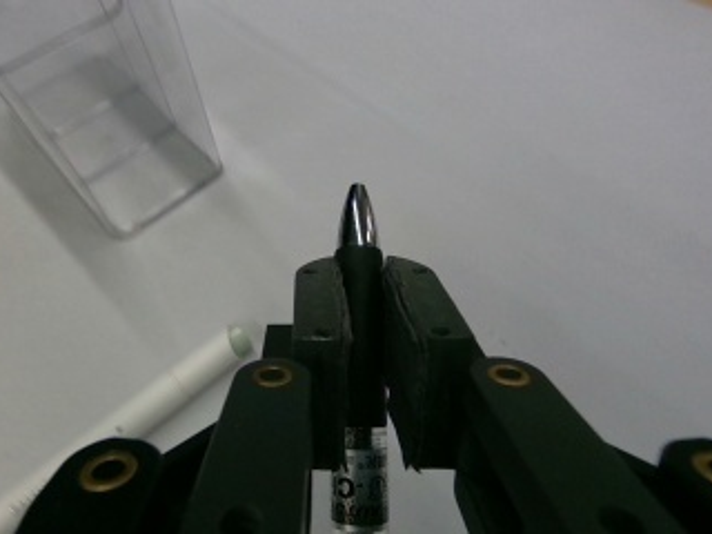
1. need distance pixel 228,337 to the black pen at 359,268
That's roughly 94 mm.
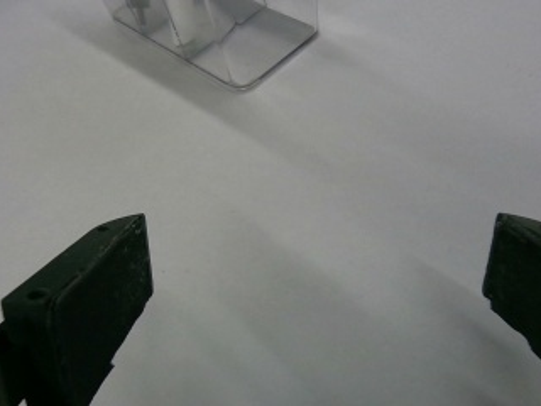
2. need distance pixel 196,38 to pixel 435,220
That's roughly 129 mm.
